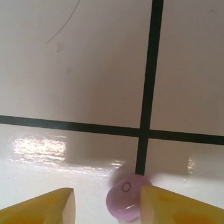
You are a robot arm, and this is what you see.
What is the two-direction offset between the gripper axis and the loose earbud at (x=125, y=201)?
Right by 0.7 cm, down by 0.4 cm
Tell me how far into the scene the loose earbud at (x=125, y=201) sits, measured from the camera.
Around 9.7 cm
